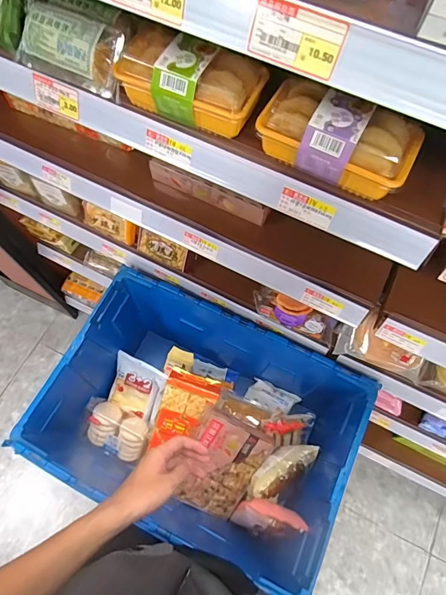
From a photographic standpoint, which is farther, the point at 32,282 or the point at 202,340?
the point at 32,282

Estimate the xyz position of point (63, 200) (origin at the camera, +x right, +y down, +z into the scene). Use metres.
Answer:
(-0.357, -0.219, 0.872)

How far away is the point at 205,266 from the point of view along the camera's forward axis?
2.764 feet

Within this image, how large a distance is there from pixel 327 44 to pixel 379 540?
5.035 feet

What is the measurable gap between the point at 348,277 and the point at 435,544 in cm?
120.6

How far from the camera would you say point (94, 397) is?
3.105 ft

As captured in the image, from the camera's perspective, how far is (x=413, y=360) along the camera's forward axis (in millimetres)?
732

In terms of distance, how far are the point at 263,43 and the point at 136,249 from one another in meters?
0.613

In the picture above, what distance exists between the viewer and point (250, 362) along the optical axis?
1.025 m

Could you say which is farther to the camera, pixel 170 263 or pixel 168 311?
pixel 168 311

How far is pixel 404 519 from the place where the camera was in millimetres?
1356

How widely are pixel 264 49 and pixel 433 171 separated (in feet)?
0.806

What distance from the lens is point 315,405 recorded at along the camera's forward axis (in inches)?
37.76

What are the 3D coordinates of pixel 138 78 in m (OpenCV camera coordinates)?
(-0.093, -0.239, 0.425)

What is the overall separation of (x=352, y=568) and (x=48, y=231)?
145.4cm

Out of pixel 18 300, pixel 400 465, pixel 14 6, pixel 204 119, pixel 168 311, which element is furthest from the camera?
pixel 18 300

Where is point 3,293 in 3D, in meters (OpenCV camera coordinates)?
(-0.940, -0.017, 1.666)

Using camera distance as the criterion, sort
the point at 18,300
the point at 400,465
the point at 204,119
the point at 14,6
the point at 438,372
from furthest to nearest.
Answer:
the point at 18,300, the point at 400,465, the point at 438,372, the point at 14,6, the point at 204,119

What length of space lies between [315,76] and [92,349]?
29.46 inches

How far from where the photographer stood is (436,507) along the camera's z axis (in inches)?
53.61

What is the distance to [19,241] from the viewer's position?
1.233m

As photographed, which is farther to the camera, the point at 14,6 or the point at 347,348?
the point at 347,348

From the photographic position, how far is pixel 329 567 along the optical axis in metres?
1.290
